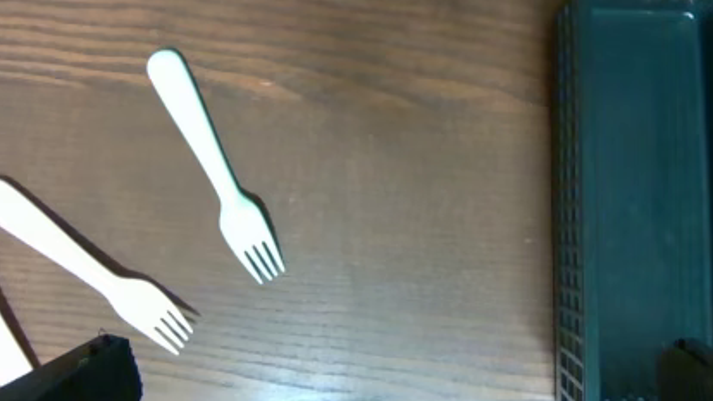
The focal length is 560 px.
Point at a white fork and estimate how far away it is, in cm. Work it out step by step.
Position in the image: (245, 229)
Endpoints: (156, 51), (270, 279)
Size in the image = √((270 - 156)² + (279 - 51)²) = 255 px
Actual size ≈ 16.2 cm
Depth = focal length · actual size / size in the image = 560 · 16.2 / 255 = 35.6 cm
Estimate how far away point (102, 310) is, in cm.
34.1
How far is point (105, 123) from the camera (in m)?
0.353
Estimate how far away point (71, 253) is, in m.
0.342
